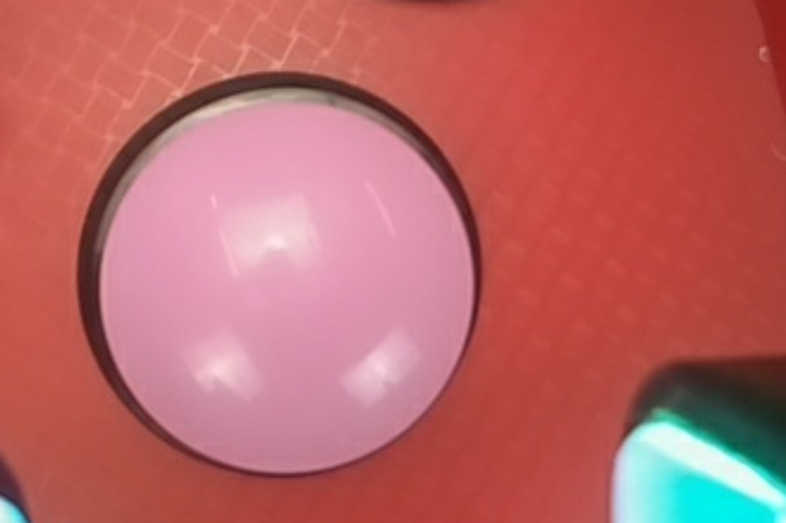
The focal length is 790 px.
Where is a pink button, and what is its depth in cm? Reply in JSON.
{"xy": [283, 271], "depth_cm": 15.0}
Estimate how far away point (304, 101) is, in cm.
15.5
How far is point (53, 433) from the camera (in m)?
0.180
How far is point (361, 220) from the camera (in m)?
0.153
